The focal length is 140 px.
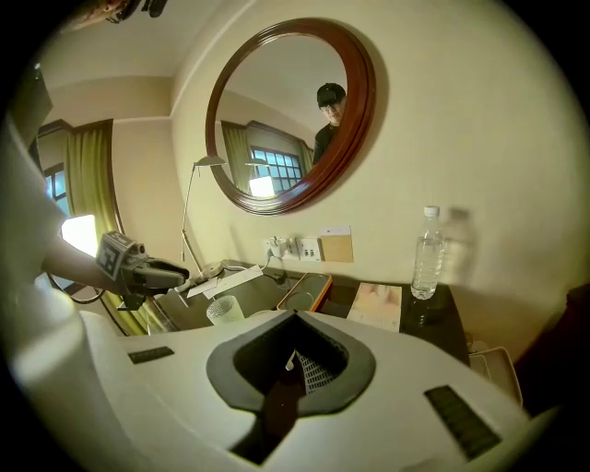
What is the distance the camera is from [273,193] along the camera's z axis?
0.48 meters

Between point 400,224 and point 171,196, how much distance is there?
160.0 centimetres

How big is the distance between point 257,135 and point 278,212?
0.31 metres

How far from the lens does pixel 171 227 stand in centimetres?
100.4

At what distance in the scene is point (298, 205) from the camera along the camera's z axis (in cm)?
42.9

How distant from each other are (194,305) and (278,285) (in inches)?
13.75

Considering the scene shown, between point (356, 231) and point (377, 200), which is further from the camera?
point (356, 231)

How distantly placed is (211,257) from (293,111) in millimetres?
1182

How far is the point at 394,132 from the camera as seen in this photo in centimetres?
24.0

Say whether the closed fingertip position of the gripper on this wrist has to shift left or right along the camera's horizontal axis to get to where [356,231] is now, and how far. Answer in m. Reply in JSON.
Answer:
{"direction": "right", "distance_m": 0.174}

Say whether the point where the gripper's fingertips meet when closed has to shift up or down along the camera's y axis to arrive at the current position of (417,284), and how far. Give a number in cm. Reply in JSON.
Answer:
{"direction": "down", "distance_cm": 5.9}

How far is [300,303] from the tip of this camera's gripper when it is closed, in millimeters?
277

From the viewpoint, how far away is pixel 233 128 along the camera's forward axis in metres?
0.49

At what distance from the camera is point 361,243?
1.251ft

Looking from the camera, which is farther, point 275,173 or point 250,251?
point 250,251

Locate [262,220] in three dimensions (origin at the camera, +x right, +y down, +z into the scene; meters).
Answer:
(-0.149, -0.072, 0.576)

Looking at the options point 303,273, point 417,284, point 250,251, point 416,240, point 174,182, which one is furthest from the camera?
point 174,182

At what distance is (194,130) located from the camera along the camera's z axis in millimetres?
676

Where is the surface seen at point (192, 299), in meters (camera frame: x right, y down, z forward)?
(-0.451, 0.262, 0.486)

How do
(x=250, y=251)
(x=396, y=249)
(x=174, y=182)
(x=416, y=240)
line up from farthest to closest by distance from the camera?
1. (x=174, y=182)
2. (x=250, y=251)
3. (x=396, y=249)
4. (x=416, y=240)

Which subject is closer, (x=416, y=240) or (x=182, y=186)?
(x=416, y=240)

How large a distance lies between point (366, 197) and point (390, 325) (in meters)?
0.30

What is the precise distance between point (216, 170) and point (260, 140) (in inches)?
12.90

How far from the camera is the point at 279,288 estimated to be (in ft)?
1.55

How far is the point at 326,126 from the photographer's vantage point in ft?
1.01

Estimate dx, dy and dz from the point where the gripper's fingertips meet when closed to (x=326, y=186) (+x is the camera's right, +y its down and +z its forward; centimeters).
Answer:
(8.6, -19.2, 25.4)

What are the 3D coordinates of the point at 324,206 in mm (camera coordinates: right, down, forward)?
(79, -95, 407)
